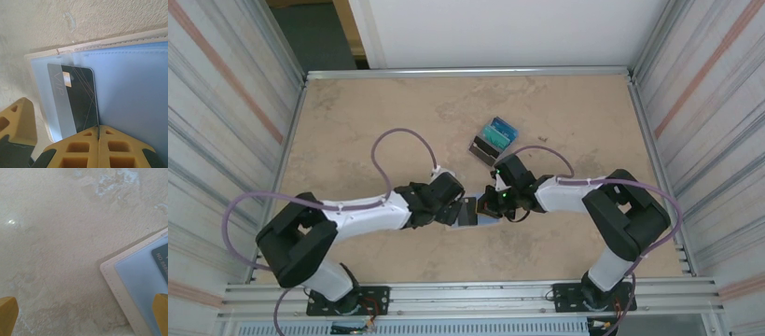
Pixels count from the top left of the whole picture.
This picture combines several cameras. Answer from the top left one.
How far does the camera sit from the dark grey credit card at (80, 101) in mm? The distance between the lens and the dark grey credit card at (80, 101) is 101 mm.
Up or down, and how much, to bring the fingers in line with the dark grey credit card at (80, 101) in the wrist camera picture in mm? The up/down move of the end effector in its own frame that lines it up with the dark grey credit card at (80, 101) is 15 mm up.
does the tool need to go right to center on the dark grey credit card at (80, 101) no
